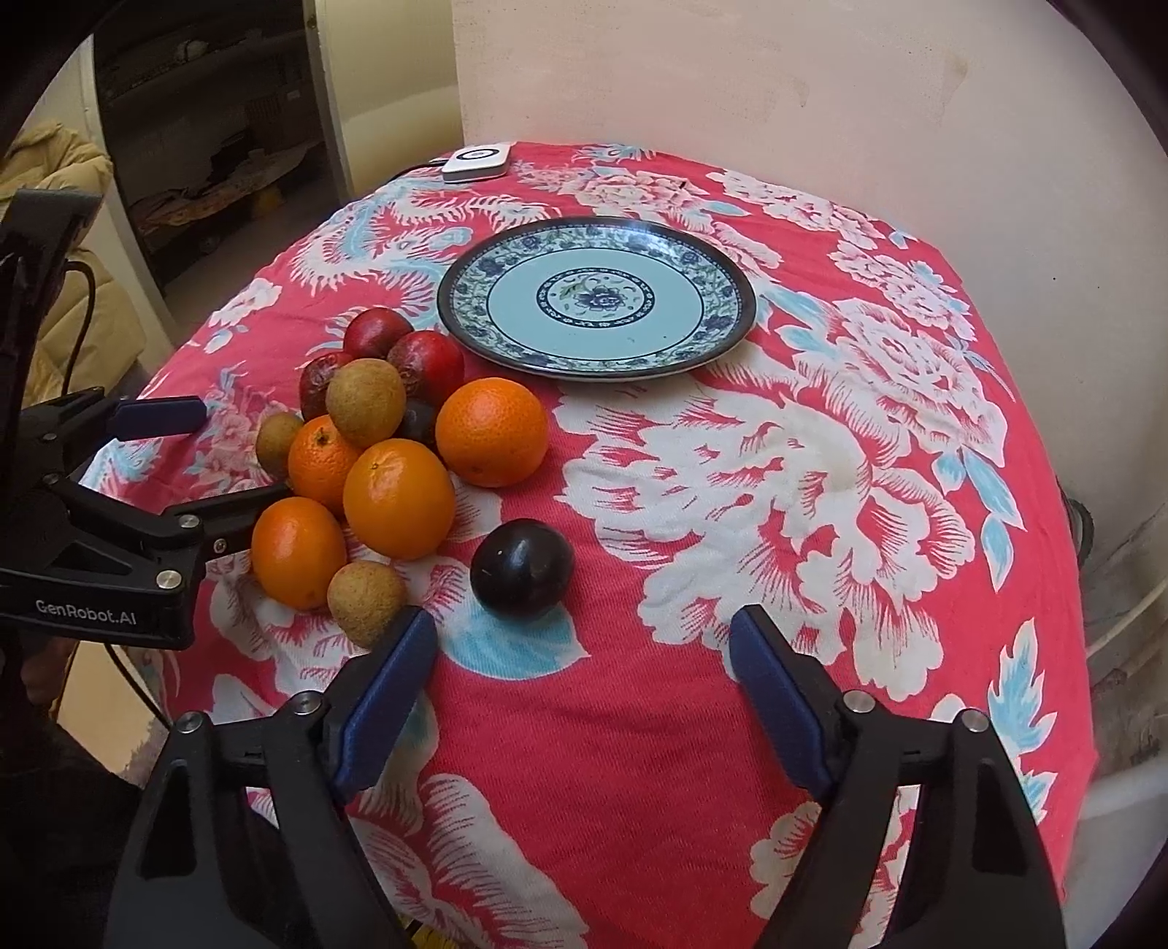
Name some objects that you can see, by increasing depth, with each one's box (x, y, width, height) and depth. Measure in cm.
brown round fruit: [327, 560, 80, 89], 10.4 cm
dark purple plum: [470, 518, 105, 102], 10.7 cm
orange fruit: [344, 439, 112, 122], 10.9 cm
brown round fruit: [326, 358, 80, 91], 11.2 cm
orange fruit: [288, 415, 73, 102], 12.2 cm
orange fruit: [435, 377, 113, 111], 12.4 cm
brown round fruit: [256, 412, 48, 70], 13.5 cm
red fruit: [299, 350, 56, 71], 13.9 cm
red fruit: [387, 330, 78, 77], 14.6 cm
red fruit: [342, 307, 71, 51], 15.7 cm
blue floral plate: [438, 216, 318, 164], 20.1 cm
white square device: [441, 142, 71, 41], 32.1 cm

